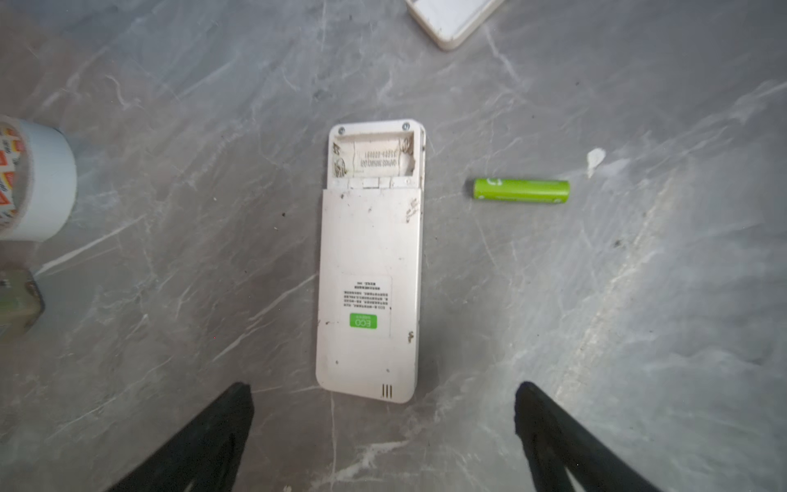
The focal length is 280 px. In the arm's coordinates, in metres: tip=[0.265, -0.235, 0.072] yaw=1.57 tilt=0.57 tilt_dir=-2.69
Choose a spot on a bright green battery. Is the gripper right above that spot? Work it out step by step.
Bright green battery: at (515, 190)
Where the gripper would land: (405, 354)
Error right in the picture ≈ 0.054 m
Error up in the picture ≈ 0.076 m
Picture right, in the arm's axes = (cos(yaw), sin(yaw)) = (cos(1.57), sin(1.57)) = (0.001, 1.000)
Picture up, in the arm's axes = (-sin(yaw), cos(yaw)) = (-1.000, 0.001)
Move = error right × picture right + error up × picture up = 0.054 × (0.001, 1.000) + 0.076 × (-1.000, 0.001) = (-0.076, 0.054) m
New position = tip + move = (0.265, -0.235) + (-0.076, 0.054) = (0.189, -0.181) m
Distance to move = √((-0.076)² + 0.054²) = 0.093 m
Lined up (within 0.02 m)? 0.093 ≥ 0.02, so no
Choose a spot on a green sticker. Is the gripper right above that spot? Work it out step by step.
Green sticker: at (359, 320)
Where the gripper would land: (405, 354)
Error right in the picture ≈ -0.025 m
Error up in the picture ≈ 0.015 m
Picture right, in the arm's axes = (cos(yaw), sin(yaw)) = (cos(1.57), sin(1.57)) = (0.001, 1.000)
Picture up, in the arm's axes = (-sin(yaw), cos(yaw)) = (-1.000, 0.001)
Move = error right × picture right + error up × picture up = -0.025 × (0.001, 1.000) + 0.015 × (-1.000, 0.001) = (-0.015, -0.025) m
New position = tip + move = (0.265, -0.235) + (-0.015, -0.025) = (0.250, -0.260) m
Distance to move = √((-0.015)² + (-0.025)²) = 0.029 m
Lined up (within 0.02 m)? 0.029 ≥ 0.02, so no
